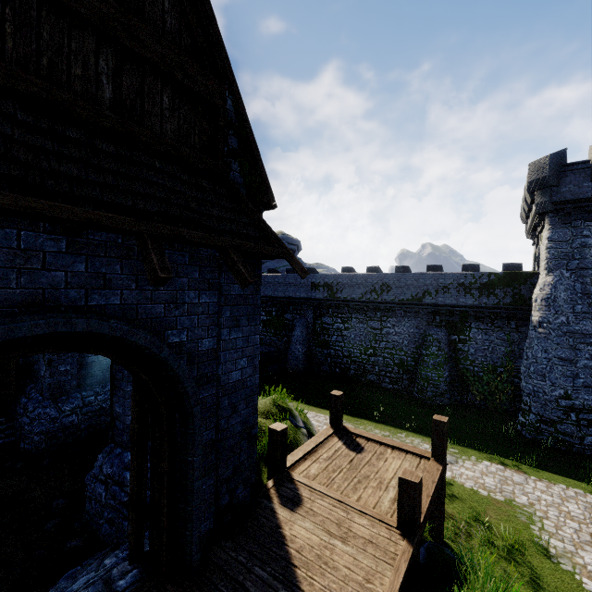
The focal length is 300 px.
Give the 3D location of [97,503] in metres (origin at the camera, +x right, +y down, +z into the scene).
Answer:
(-4.25, 4.45, 6.34)

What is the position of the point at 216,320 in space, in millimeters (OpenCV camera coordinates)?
(-1275, 395, 4773)

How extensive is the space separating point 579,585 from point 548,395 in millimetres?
11240

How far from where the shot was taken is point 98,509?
627 centimetres

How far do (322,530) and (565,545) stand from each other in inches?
417

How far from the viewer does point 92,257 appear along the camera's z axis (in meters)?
3.30

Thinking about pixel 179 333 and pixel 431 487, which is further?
pixel 431 487

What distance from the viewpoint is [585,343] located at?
16.8m

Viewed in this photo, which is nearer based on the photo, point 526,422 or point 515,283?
point 526,422

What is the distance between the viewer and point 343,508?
18.9 ft

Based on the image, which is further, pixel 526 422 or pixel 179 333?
pixel 526 422

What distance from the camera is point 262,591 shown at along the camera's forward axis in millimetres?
4129

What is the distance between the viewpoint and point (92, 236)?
330 centimetres

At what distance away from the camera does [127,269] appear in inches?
142

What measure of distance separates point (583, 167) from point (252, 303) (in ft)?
71.3

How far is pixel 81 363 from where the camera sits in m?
10.6

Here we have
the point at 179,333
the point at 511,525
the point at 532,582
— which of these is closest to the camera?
the point at 179,333

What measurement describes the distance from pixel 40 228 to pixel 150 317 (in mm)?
1482

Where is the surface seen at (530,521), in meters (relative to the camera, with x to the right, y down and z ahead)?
(8.63, 8.29, 10.89)

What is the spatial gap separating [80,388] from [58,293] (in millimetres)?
9693

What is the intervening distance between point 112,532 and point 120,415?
2187 mm

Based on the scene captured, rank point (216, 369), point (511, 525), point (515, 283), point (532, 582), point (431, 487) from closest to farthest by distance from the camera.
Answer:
point (216, 369) < point (431, 487) < point (532, 582) < point (511, 525) < point (515, 283)

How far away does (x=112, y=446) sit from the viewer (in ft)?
22.5
